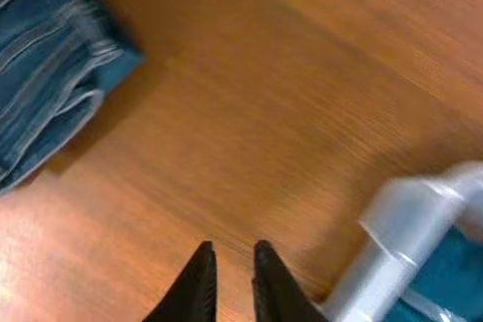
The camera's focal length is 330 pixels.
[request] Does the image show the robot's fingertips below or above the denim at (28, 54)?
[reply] below
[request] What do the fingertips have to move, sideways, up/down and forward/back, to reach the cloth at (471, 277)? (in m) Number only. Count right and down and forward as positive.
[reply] +0.201, +0.154, +0.127
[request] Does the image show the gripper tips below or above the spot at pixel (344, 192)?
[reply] below
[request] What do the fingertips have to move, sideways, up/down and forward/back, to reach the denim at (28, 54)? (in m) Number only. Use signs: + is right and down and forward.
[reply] -0.201, -0.014, +0.242
